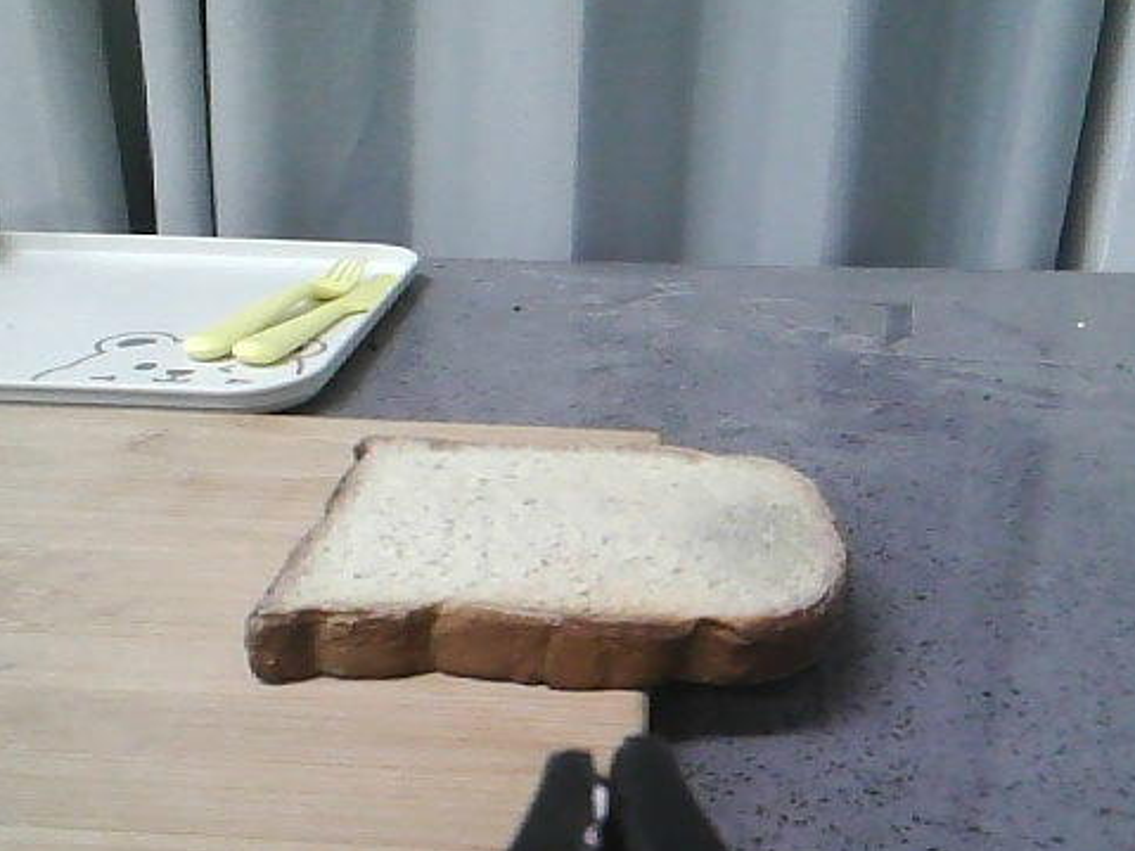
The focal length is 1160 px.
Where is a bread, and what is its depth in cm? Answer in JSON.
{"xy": [560, 555], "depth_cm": 29.1}
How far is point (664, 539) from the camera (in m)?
0.30
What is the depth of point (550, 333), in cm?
58.5
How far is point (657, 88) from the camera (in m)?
0.71
